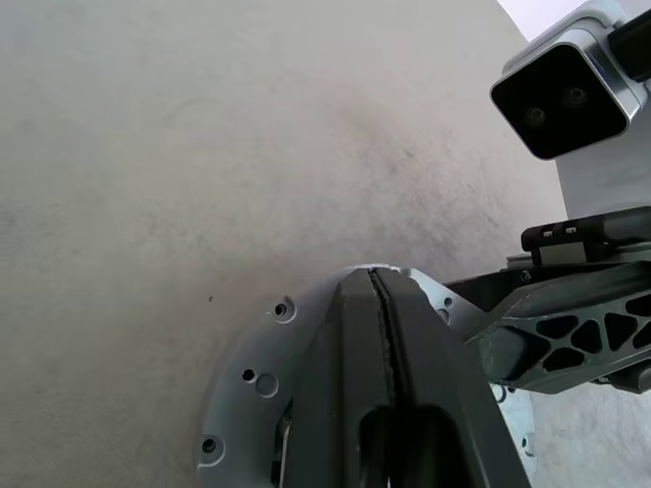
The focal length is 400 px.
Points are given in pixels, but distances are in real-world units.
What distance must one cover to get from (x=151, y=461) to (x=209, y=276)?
0.173 ft

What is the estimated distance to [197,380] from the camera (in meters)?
0.113

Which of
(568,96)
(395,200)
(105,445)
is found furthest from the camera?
(395,200)

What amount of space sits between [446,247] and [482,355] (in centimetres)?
12.0

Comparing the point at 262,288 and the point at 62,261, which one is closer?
the point at 62,261

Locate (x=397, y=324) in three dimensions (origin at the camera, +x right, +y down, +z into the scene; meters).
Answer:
(0.013, 0.014, 0.069)

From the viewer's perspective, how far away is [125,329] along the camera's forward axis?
0.349ft

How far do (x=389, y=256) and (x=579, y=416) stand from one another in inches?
5.54

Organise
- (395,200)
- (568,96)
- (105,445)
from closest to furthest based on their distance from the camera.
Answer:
(105,445)
(568,96)
(395,200)

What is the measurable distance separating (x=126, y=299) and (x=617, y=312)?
0.130 metres

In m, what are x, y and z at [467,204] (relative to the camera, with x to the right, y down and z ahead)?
(0.084, -0.025, 0.236)

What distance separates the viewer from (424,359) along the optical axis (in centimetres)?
6.3

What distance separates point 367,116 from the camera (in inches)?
8.40

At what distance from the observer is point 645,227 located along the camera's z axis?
120 mm

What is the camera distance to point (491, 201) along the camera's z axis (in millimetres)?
252

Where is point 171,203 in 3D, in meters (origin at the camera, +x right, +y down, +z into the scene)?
(-0.049, -0.014, 0.129)

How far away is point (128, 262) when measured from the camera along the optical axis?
0.373 feet

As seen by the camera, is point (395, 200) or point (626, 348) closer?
point (626, 348)

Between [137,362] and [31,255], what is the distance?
0.038 meters

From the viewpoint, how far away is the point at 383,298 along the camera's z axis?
0.257 feet

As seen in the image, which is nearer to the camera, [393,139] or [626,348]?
[626,348]

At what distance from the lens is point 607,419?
22.4 centimetres

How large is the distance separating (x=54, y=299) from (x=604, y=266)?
0.518 ft
